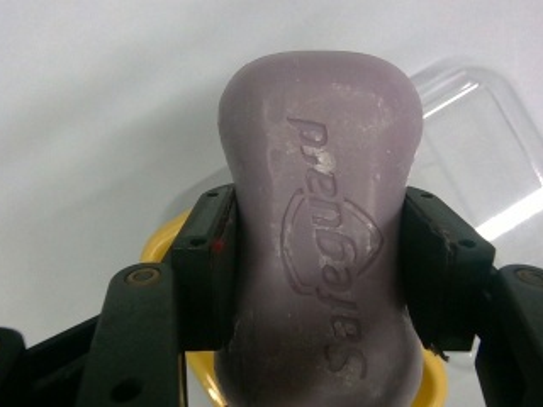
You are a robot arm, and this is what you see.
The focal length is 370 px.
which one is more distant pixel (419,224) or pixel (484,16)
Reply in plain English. The farther one is pixel (484,16).
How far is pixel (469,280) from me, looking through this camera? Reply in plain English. 7.3 centimetres.
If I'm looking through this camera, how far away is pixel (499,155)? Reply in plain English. It's roughly 18.5 centimetres from the lens.
